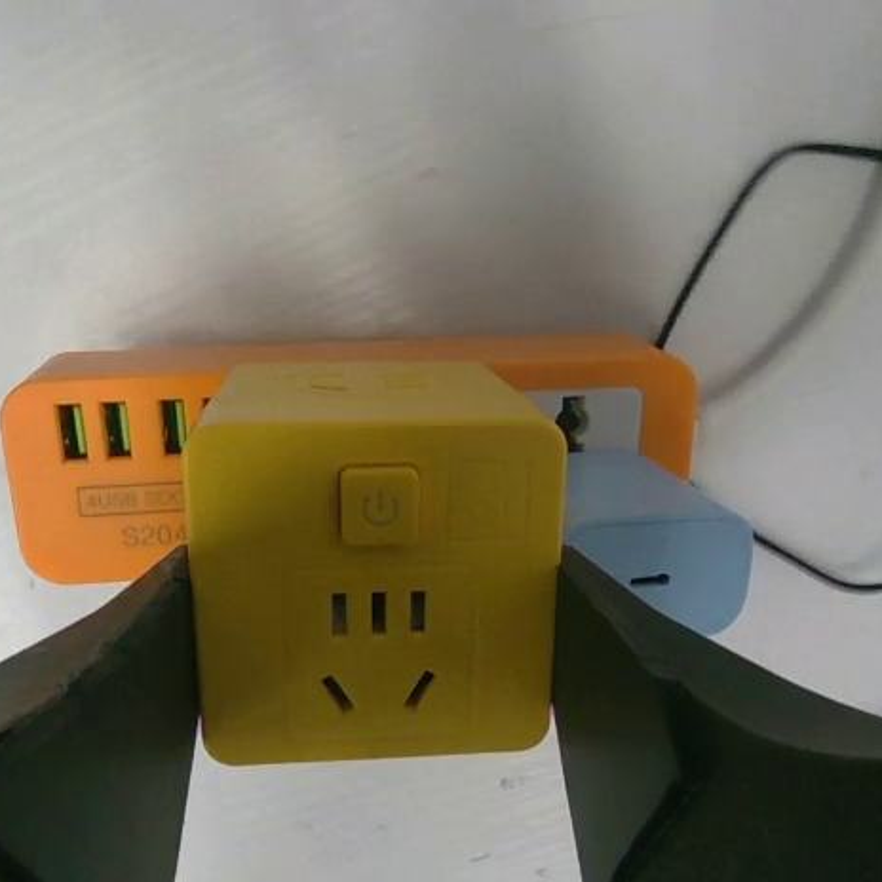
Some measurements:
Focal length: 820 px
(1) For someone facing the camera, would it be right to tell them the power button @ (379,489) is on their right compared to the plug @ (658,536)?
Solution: yes
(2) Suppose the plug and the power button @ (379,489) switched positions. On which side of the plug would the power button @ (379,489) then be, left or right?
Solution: right
